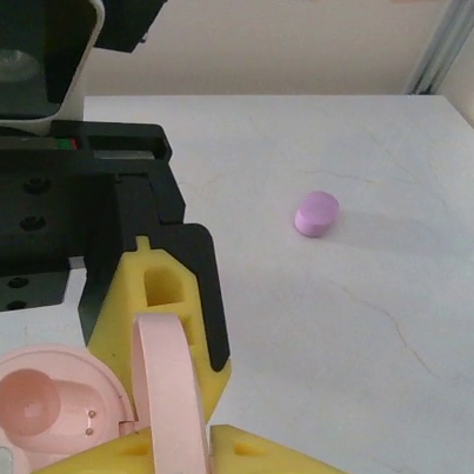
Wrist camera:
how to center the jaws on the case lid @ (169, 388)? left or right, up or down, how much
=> Move 0.4 centimeters to the left and 2.2 centimeters up to align with the case lid.
